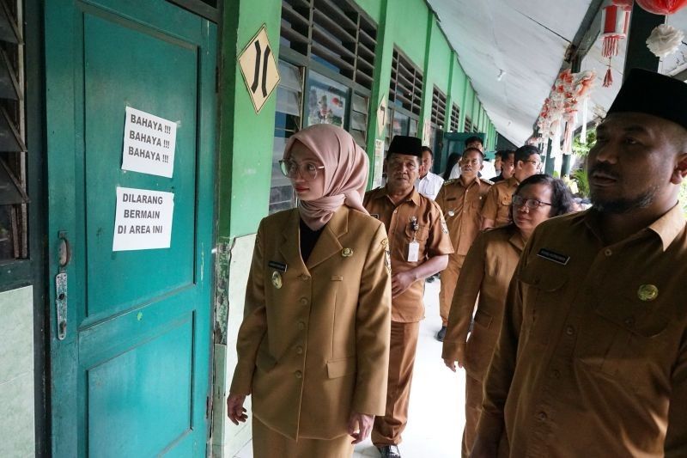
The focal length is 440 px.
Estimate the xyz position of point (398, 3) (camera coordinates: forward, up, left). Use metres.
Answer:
(5.03, 2.58, -0.63)

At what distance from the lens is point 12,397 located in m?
1.33

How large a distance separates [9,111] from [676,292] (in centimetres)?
180

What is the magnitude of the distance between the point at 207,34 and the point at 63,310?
139cm

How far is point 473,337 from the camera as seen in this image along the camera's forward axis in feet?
6.91

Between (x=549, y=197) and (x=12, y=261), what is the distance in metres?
2.10

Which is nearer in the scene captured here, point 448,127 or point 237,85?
point 237,85

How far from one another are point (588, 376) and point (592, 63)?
16.5 ft

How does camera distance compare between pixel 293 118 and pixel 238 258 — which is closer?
pixel 238 258

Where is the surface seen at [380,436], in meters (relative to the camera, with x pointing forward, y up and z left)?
(2.65, -1.25, -0.23)

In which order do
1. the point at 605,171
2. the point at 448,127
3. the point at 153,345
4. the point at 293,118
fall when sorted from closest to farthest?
the point at 605,171
the point at 153,345
the point at 293,118
the point at 448,127

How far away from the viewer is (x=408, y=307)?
2.56 metres

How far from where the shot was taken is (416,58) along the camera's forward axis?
6.40m

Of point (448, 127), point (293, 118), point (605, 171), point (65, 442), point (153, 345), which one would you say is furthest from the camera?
point (448, 127)

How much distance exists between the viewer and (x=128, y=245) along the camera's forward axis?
5.73 feet

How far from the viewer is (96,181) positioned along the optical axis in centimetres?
158

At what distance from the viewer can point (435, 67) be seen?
7.91 meters

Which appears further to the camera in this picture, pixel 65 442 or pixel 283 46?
pixel 283 46

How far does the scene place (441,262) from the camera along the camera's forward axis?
105 inches

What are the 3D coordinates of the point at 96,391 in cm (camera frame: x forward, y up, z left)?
(165, -61, 92)

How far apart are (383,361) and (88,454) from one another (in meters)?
1.16

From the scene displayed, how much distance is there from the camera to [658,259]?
101cm

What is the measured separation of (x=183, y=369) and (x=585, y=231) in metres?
1.88
